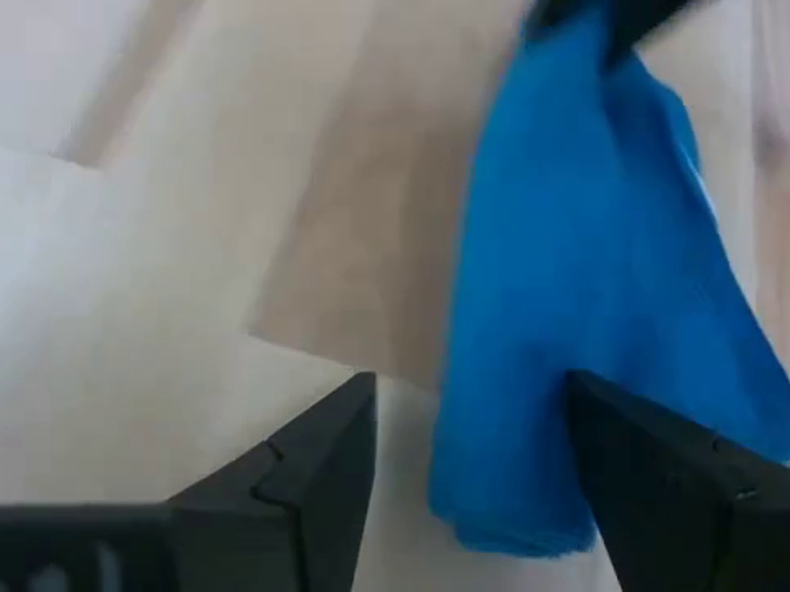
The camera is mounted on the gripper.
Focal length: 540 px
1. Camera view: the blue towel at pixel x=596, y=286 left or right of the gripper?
right
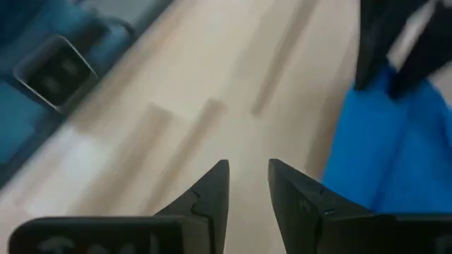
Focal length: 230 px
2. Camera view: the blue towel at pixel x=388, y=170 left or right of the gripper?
right
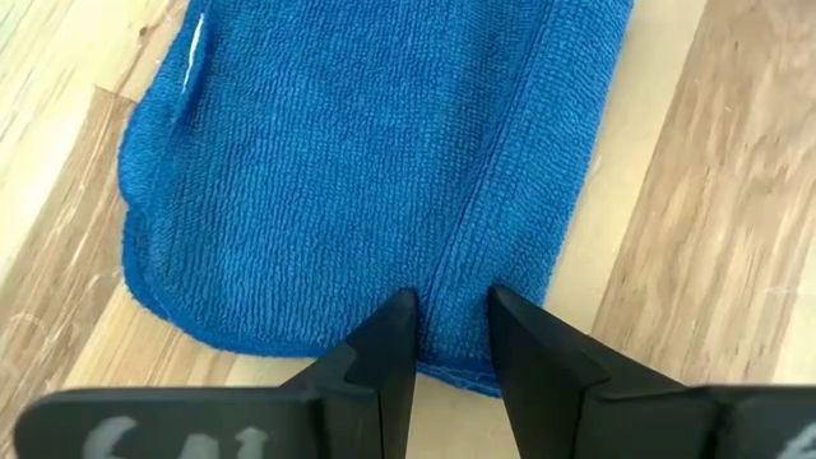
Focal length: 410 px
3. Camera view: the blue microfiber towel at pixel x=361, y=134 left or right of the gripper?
left
